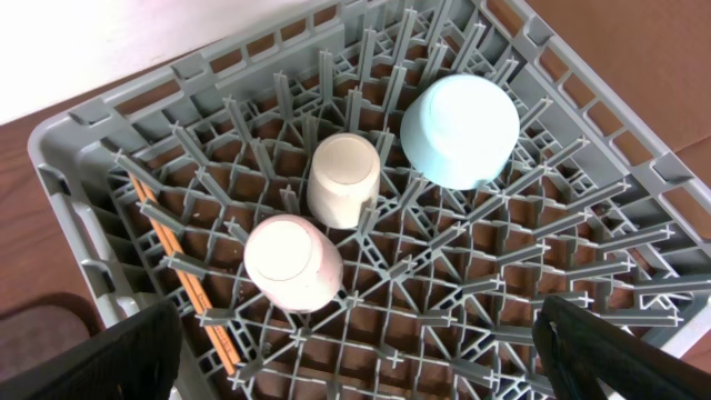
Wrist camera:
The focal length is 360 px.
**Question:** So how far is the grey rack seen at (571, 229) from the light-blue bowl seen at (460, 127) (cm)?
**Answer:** Around 18.0 centimetres.

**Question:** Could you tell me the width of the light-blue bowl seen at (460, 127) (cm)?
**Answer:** Probably around 10.9 centimetres.

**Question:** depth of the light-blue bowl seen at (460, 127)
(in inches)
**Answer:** Depth: 13.2 inches.

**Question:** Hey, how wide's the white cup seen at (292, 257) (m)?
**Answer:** Roughly 0.058 metres.

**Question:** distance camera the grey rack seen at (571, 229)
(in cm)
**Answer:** Maybe 39.0 centimetres.

